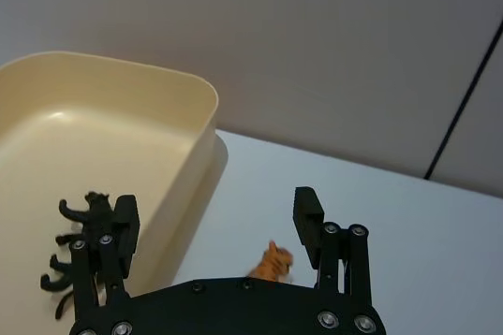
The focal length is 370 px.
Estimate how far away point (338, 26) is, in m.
0.317
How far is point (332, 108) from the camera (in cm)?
37.0
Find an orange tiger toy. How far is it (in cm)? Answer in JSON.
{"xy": [277, 259], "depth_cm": 24.6}
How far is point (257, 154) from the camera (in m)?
0.398
